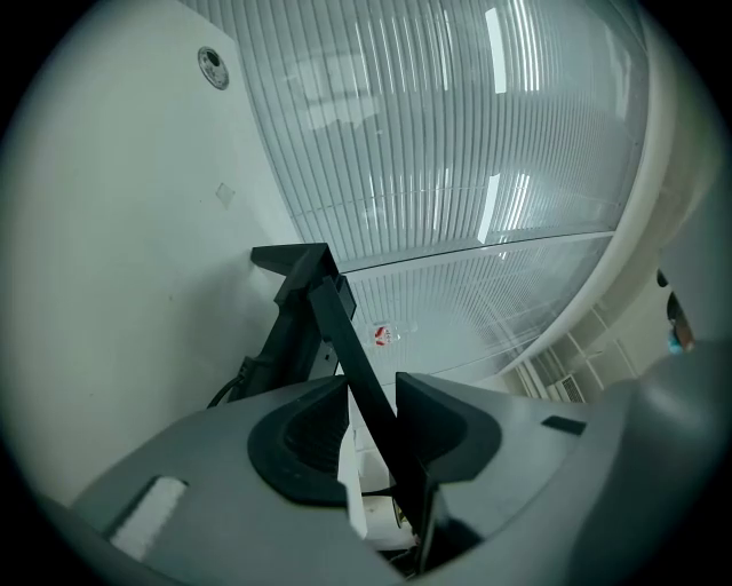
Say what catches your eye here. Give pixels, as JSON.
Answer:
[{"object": "handset", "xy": [332, 321]}]

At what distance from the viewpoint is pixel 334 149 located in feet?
0.869

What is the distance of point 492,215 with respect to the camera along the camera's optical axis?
40.0 cm

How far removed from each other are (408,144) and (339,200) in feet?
0.598

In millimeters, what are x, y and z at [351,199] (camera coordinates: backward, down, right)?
(-342, -198, -35)

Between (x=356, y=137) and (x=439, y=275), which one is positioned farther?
(x=439, y=275)

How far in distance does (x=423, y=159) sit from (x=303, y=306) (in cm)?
36.7

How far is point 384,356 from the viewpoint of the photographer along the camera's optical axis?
0.884 metres

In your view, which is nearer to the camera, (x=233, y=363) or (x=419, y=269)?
(x=233, y=363)

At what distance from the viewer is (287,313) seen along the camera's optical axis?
5.07 inches

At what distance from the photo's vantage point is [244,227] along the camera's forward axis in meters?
0.168

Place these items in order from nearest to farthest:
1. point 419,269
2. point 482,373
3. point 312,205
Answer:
point 312,205, point 419,269, point 482,373

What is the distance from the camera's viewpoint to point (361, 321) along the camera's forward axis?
0.645 meters

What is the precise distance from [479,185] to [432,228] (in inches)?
6.33

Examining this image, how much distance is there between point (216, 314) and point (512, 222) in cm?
68.7

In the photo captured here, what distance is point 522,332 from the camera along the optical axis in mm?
1059

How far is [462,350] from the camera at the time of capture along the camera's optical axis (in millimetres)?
1008

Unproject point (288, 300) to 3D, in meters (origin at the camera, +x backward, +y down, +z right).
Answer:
(-0.127, 0.006, -0.061)
